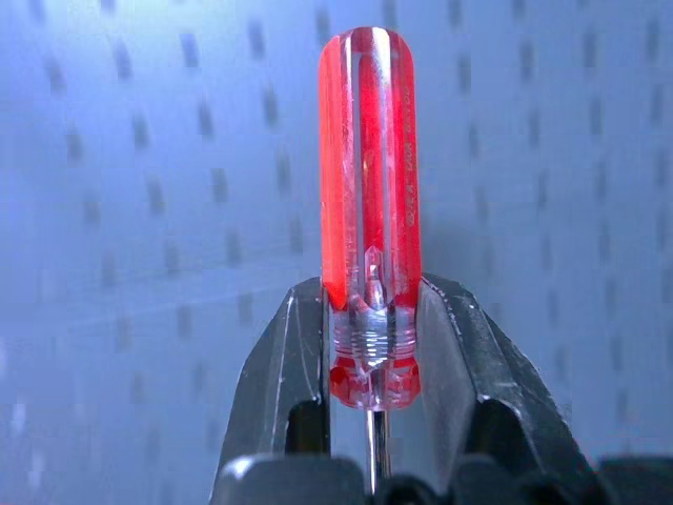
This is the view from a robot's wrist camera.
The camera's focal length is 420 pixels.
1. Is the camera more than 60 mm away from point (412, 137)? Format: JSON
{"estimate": true}
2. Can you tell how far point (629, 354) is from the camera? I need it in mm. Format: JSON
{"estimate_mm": 165}
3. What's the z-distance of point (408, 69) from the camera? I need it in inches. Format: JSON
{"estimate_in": 3.9}
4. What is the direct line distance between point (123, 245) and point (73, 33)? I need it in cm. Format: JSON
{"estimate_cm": 7.8}
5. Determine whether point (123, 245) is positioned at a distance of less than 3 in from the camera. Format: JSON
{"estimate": false}
